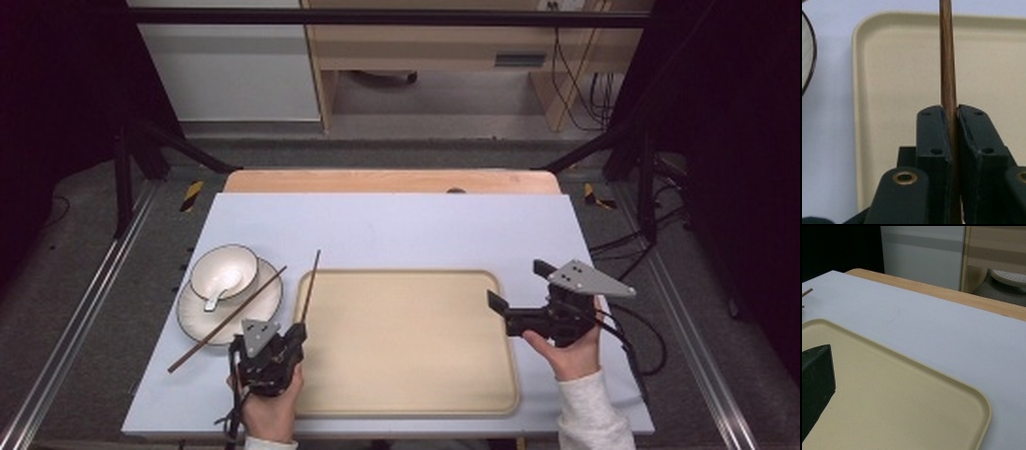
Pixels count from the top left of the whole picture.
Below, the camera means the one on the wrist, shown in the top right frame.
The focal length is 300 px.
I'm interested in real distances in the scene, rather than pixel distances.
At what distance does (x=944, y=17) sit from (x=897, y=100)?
2.85 inches

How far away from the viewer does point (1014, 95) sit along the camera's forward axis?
20.6 centimetres

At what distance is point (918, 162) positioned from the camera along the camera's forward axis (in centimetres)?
7.6

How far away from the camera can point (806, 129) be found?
164 millimetres

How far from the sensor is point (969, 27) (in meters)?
0.243

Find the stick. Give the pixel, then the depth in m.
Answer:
[946, 73], 0.108 m

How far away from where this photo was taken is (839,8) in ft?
0.792

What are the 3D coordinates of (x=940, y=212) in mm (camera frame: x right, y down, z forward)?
(7, 26, 77)

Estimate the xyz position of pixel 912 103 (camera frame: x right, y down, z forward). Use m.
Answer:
(-0.001, -0.005, 0.186)

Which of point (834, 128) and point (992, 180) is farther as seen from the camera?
point (834, 128)

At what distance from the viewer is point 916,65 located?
0.686ft

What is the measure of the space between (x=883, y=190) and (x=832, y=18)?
0.196 m

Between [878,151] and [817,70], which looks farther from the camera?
[817,70]

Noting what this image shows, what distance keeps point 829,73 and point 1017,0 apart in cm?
20.7

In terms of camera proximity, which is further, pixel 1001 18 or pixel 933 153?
pixel 1001 18

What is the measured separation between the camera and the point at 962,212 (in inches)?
3.39

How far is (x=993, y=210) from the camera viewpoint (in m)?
0.077
